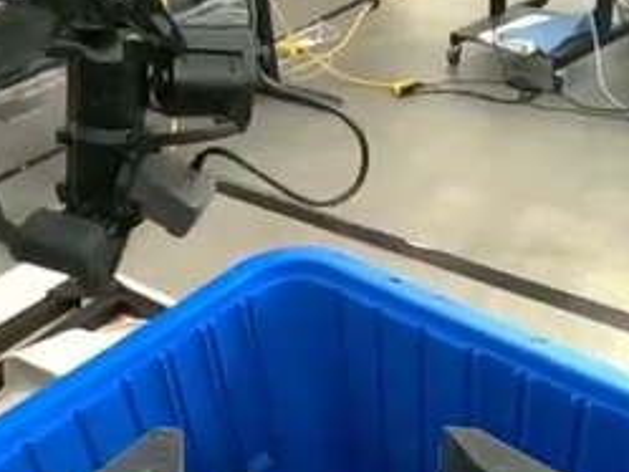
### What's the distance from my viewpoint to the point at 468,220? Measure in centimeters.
271 centimeters

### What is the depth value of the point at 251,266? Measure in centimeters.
53 centimeters

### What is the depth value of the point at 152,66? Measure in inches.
24 inches

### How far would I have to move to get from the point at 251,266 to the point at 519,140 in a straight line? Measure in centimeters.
279 centimeters

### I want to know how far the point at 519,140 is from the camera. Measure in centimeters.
318 centimeters

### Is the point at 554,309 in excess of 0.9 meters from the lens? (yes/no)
Yes

